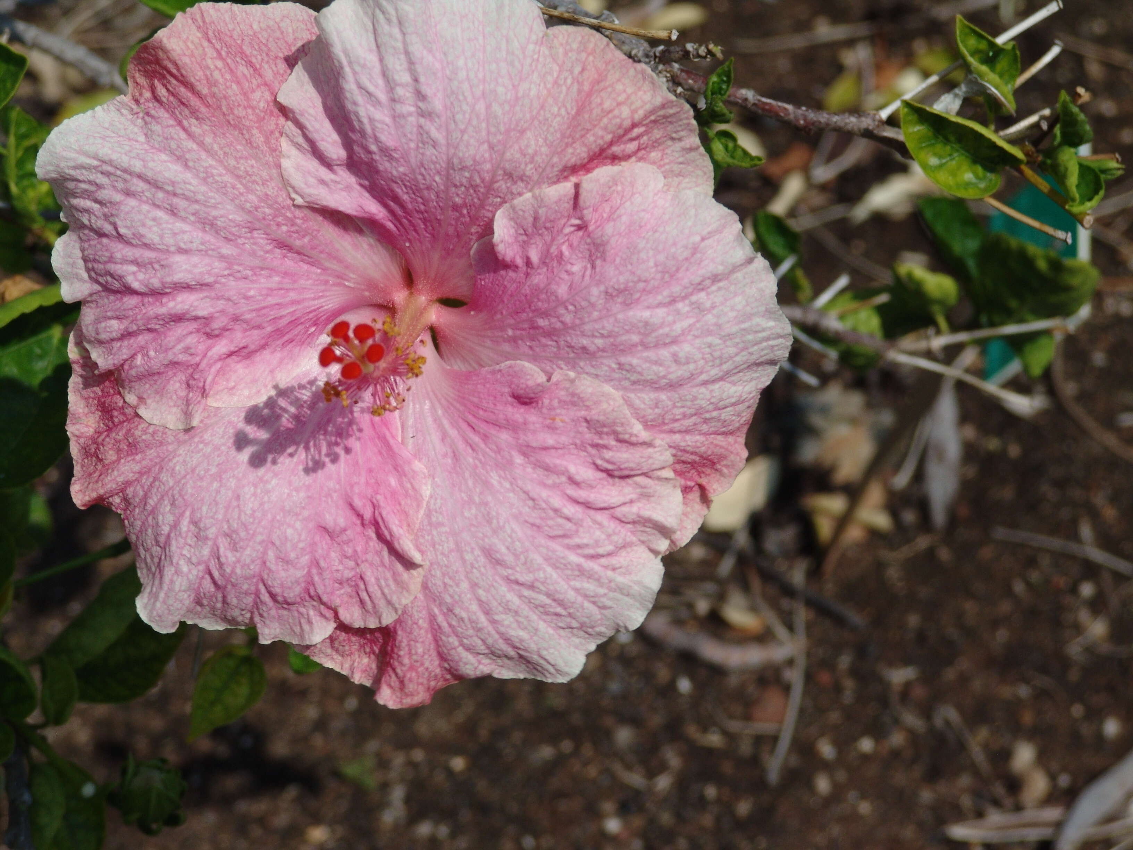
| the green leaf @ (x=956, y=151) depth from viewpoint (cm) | 27 |
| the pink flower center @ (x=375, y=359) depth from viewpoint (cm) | 27 |
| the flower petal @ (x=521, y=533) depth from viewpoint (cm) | 26 |
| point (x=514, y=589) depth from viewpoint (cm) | 27 |
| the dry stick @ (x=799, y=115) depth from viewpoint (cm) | 28 |
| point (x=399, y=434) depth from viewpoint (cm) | 28 |
